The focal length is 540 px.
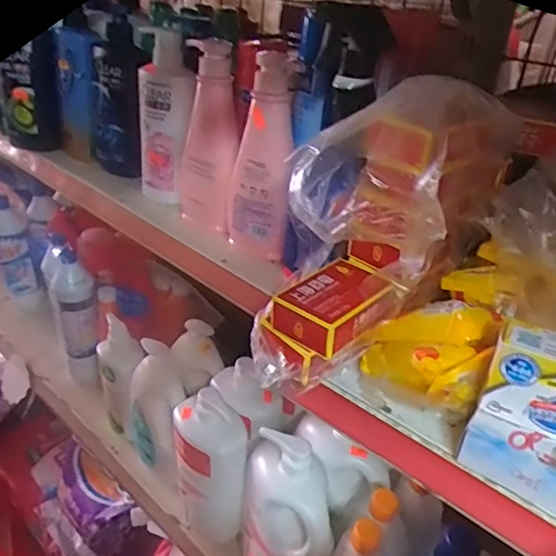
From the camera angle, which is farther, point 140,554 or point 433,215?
point 140,554

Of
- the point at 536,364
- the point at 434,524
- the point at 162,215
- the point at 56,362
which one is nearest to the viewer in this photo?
the point at 536,364

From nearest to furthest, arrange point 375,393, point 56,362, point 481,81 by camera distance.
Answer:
point 375,393
point 481,81
point 56,362

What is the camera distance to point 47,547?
1.19 m

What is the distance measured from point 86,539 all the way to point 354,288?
98.0cm

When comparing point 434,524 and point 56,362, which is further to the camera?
point 56,362

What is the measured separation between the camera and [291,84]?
56.0cm

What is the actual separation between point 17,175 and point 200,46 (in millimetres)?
705

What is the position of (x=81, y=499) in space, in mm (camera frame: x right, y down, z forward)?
(-413, 464, 1143)

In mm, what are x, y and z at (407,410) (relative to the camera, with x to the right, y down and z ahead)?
(103, 106, 436)

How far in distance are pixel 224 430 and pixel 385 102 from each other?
17.80 inches

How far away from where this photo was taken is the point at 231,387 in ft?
2.46

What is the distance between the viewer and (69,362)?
3.390 ft

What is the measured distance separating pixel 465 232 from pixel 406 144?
0.13 meters

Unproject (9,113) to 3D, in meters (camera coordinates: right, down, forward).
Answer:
(-0.361, -0.221, 0.730)

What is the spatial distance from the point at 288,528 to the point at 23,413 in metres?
1.18

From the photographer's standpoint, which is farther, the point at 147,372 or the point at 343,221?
the point at 147,372

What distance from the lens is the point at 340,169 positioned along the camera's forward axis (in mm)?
410

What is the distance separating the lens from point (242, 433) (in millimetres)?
691

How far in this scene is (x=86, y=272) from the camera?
980 mm

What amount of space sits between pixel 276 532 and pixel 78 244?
0.62 metres

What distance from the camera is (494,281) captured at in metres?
0.46

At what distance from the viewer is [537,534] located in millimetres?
374
